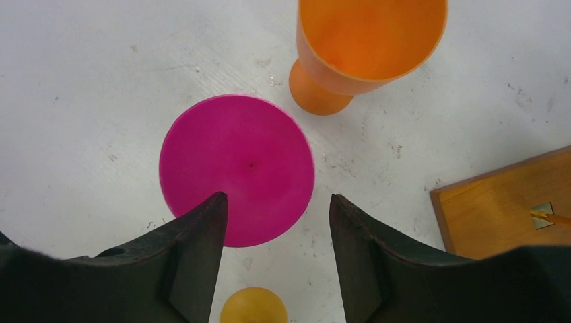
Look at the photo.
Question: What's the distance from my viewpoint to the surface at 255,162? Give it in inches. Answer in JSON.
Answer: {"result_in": 6.7}

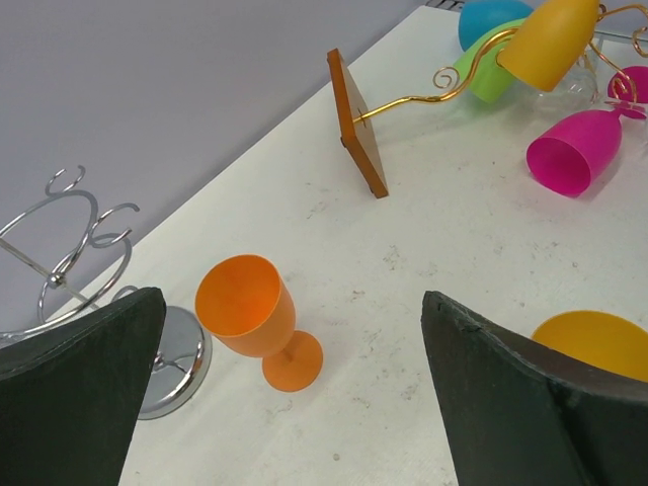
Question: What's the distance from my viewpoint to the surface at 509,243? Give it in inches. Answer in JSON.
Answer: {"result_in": 21.2}

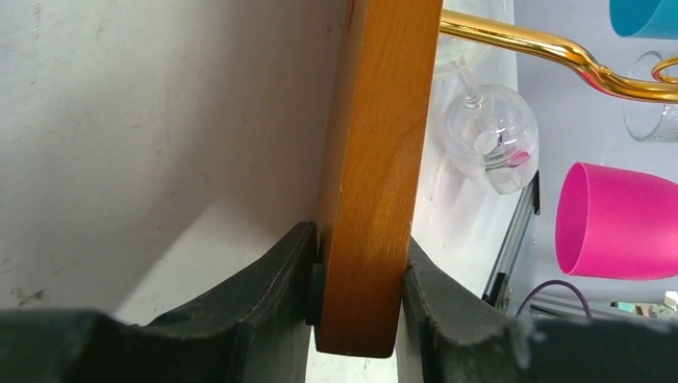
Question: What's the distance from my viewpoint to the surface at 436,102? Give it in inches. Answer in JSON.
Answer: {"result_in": 12.6}

